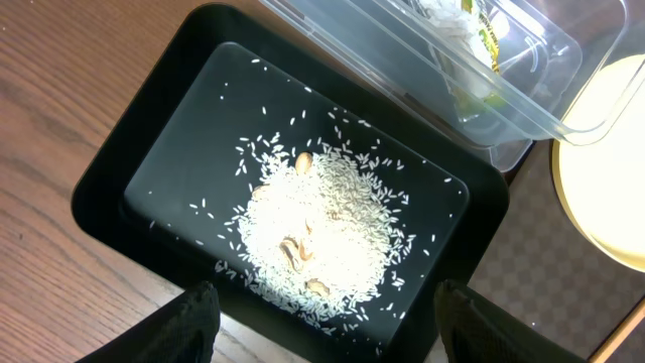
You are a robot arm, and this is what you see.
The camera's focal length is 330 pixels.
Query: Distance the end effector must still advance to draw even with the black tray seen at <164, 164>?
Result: 0.169 m.
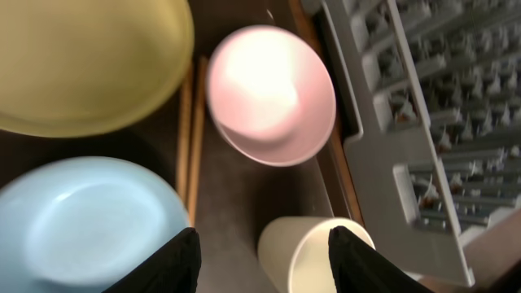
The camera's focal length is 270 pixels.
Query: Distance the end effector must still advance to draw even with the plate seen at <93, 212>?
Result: 0.087 m.
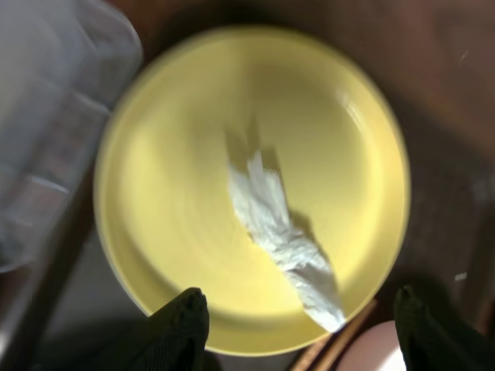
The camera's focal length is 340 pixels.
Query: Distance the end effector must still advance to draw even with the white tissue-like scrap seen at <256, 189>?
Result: 0.110 m.
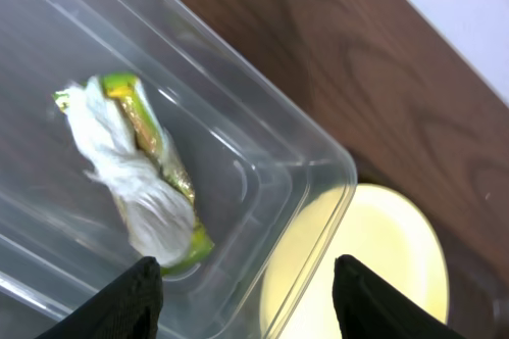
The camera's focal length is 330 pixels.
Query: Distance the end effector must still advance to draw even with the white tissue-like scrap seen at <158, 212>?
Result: 0.099 m.
